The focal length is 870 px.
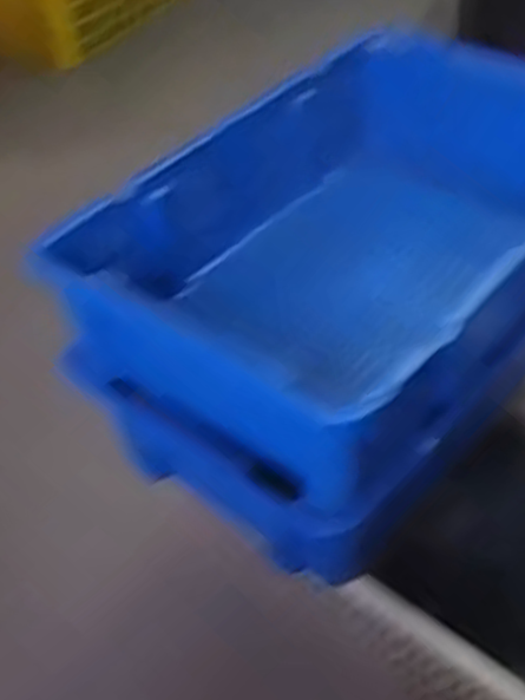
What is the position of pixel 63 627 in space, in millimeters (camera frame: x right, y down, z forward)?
(-359, 500, 1549)

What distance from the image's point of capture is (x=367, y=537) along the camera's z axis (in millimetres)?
898

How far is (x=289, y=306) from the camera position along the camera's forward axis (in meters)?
1.128

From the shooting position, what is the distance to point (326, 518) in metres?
0.895

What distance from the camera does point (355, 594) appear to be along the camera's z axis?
1021 millimetres

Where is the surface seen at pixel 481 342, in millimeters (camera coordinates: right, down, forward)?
(234, -7, 917)

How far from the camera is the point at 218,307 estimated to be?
109.8cm

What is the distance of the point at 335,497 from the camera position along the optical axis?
893 mm

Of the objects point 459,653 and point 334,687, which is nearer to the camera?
point 459,653

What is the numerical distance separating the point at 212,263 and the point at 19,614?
0.780 meters

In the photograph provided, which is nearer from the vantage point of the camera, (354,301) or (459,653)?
(459,653)

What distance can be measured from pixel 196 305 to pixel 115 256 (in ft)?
0.421

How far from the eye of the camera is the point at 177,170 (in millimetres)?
1037

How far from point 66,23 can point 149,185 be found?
1.954 m

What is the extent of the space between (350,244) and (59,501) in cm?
71.3

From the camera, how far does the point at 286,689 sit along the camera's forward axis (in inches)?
64.37

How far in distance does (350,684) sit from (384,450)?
0.844 meters

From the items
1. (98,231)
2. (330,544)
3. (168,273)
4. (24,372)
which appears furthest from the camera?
(24,372)

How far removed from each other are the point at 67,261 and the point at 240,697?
1054 mm

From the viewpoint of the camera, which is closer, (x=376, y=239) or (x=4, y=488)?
(x=376, y=239)

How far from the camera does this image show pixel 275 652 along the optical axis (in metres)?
1.601

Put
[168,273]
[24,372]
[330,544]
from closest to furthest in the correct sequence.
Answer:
[330,544] < [168,273] < [24,372]

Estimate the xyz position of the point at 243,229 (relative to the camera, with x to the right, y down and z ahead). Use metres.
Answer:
(-0.024, -0.157, 1.151)
